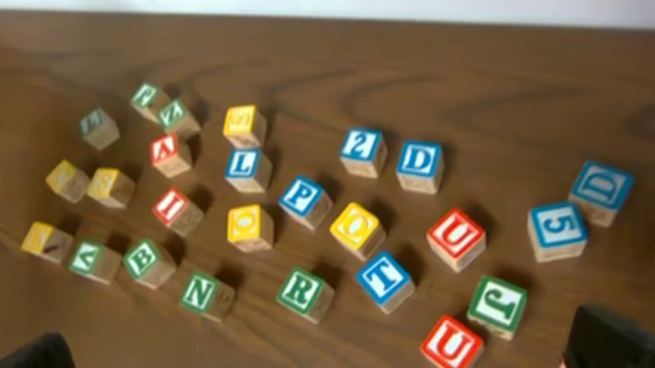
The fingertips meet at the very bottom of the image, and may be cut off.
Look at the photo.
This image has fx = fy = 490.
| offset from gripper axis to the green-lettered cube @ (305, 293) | Left 0.002 m and down 0.157 m. |
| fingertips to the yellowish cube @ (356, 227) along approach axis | 0.261 m. |
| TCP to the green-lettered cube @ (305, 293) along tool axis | 0.231 m. |
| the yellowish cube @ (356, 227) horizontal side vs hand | Right. |
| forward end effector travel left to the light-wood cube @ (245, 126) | 0.376 m. |
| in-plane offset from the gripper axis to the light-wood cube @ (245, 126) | Left 0.060 m and down 0.072 m. |
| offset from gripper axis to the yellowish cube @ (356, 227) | Right 0.038 m and down 0.117 m. |
